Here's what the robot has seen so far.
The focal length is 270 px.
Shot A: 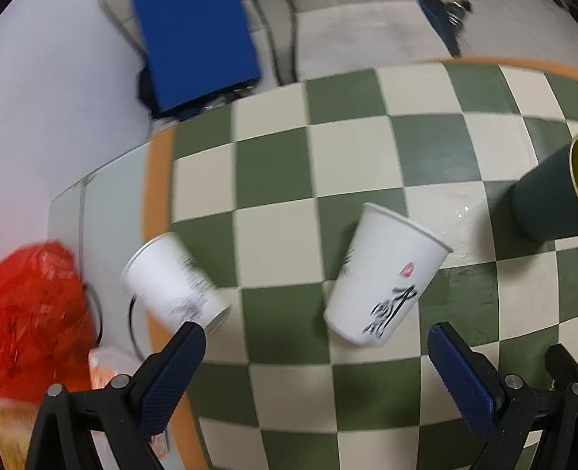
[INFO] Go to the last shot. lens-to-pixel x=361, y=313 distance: 6.4 inches
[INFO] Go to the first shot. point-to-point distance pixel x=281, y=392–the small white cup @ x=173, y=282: 5.5 inches
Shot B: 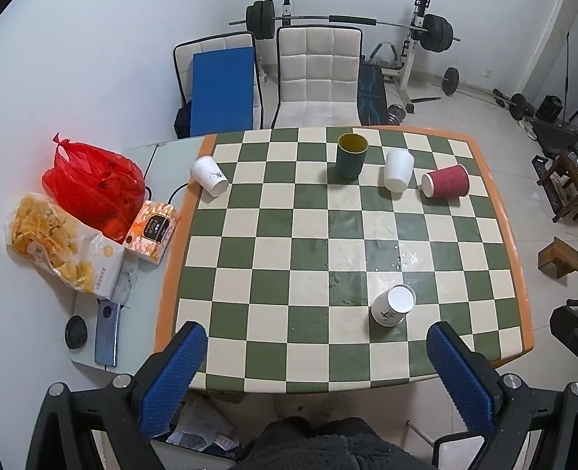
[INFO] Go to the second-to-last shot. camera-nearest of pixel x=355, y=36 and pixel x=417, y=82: pixel x=417, y=82
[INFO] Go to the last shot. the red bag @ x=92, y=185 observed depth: 19.4 inches
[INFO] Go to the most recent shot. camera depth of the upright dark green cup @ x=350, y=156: 22.6 inches
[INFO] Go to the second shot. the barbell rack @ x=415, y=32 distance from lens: 58.2 inches
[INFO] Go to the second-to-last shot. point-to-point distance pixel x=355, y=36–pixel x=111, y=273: 30.3 inches
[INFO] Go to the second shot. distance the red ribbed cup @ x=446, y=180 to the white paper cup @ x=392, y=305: 14.1 inches
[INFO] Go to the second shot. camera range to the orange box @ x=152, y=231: 22.0 inches
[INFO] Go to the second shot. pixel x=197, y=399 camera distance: 35.1 inches
